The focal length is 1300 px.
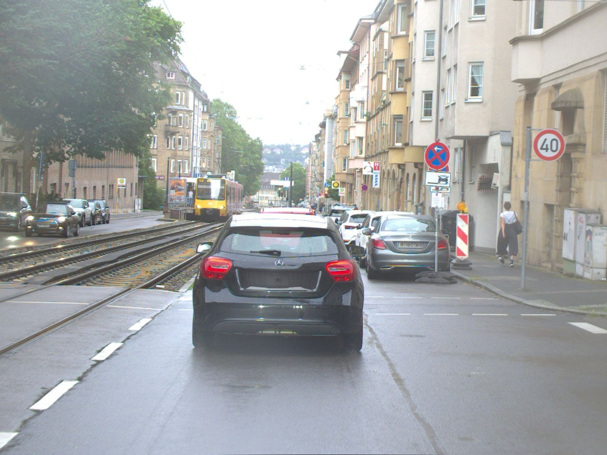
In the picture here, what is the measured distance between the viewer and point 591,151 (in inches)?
1114

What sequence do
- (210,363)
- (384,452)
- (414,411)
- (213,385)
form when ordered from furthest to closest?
(210,363), (213,385), (414,411), (384,452)

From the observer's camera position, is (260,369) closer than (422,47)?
Yes

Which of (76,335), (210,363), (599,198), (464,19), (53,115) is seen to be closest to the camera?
(210,363)

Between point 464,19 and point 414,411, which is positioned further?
point 464,19

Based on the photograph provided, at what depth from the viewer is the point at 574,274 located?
28.1 m

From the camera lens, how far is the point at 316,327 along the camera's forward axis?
498 inches

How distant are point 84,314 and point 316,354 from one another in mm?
4954

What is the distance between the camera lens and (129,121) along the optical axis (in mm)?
63789

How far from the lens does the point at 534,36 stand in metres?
34.4

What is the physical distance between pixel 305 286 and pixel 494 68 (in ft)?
103

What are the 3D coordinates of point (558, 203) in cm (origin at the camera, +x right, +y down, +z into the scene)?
(645, -60, 3278)

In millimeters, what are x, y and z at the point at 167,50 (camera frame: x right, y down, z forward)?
(-6626, -8575, 63641)

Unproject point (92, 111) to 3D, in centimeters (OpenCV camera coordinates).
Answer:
(-1038, -567, 6423)

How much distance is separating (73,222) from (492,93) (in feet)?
61.6

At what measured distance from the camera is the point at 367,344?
12.8m

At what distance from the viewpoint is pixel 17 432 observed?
841 centimetres

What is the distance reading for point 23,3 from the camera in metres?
47.7

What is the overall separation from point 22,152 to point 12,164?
2803mm

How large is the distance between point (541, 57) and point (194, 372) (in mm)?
24612

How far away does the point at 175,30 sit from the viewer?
6507 cm

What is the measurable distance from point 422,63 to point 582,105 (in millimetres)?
36730

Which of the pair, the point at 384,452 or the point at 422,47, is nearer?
the point at 384,452
